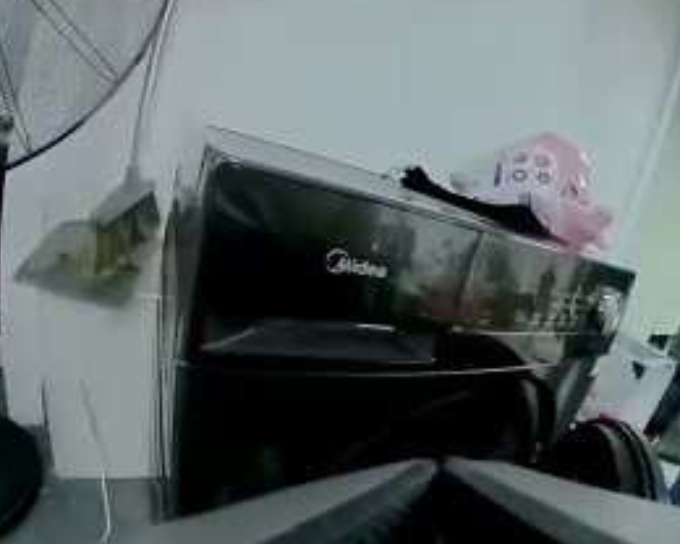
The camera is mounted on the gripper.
**Estimate depth: the spot at pixel x=542, y=247.**
approx. 0.346 meters

**Locate the machine and estimate the distance from the camera (meters).**
x=351, y=362, 0.305 meters

**Give an estimate of the distance between the spot at pixel x=676, y=150 and the spot at pixel x=95, y=71.**
approx. 2.947 meters

